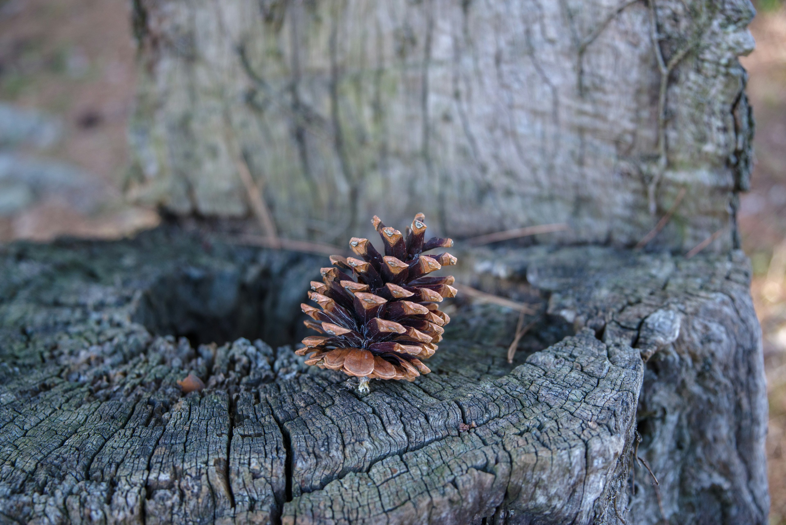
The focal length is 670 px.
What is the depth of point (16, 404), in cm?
22.0
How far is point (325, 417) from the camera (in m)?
0.21
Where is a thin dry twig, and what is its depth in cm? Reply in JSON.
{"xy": [251, 184], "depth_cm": 35.5}
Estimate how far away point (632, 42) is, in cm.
26.4
